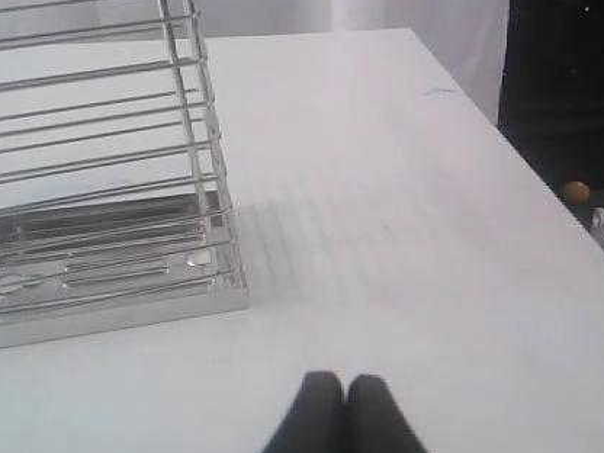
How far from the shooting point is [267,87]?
0.65 metres

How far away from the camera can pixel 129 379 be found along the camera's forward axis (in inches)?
14.34

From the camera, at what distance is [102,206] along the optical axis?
1.579ft

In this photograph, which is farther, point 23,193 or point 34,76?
point 34,76

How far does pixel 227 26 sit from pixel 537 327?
0.53 m

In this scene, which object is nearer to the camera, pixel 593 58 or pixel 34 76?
pixel 34 76

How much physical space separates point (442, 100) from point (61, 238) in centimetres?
33.8

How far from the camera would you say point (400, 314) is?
39.6cm

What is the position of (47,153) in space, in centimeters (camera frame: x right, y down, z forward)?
(-19.3, -5.6, 55.9)

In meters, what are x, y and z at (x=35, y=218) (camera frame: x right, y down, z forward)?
(-0.171, -0.005, 0.474)

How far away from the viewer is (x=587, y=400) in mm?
338

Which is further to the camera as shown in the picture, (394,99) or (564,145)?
(564,145)

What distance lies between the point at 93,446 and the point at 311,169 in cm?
26.8

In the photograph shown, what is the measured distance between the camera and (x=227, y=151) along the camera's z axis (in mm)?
559

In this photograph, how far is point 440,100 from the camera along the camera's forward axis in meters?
0.62

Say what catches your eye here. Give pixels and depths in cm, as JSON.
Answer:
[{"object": "holder", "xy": [55, 132], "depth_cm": 58.7}]

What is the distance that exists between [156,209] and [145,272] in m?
0.06

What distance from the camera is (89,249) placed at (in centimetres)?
45.5
